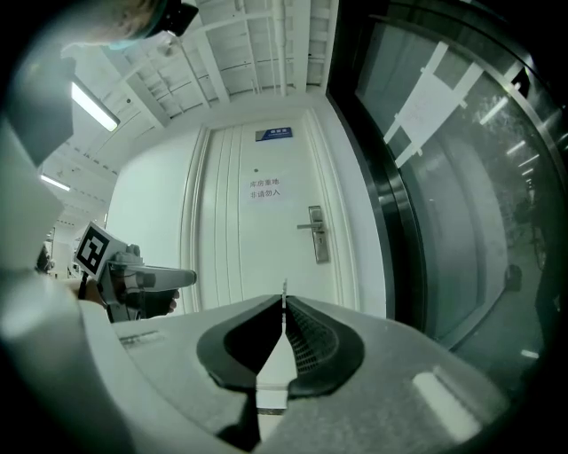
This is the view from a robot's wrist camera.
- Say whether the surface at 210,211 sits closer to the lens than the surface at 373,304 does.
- nope
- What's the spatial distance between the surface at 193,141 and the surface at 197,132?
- roughly 11.3 cm
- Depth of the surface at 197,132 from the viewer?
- roughly 91.7 cm
